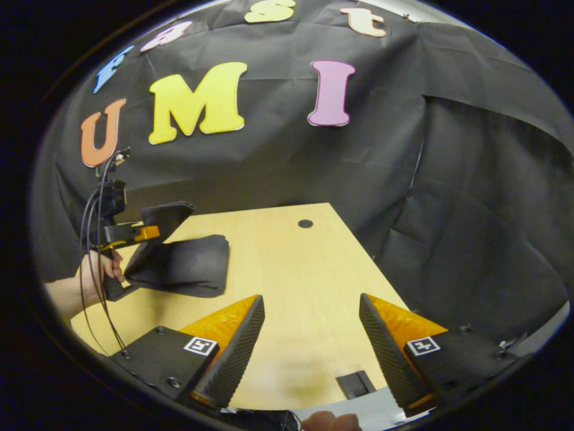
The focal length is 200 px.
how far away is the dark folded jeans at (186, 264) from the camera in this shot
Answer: 17.3 inches
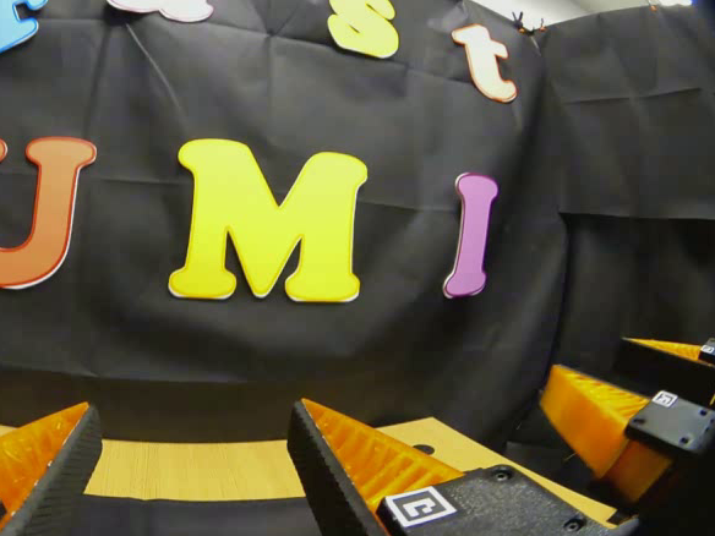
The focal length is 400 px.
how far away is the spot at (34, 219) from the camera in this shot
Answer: 18.3 inches
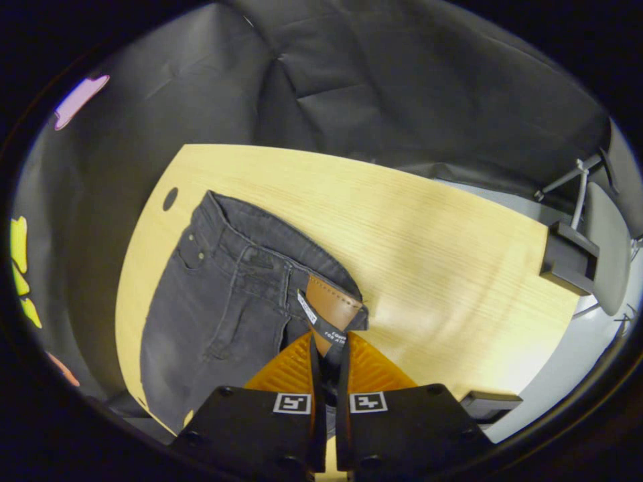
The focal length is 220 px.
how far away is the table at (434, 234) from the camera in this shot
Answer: 6.5 inches
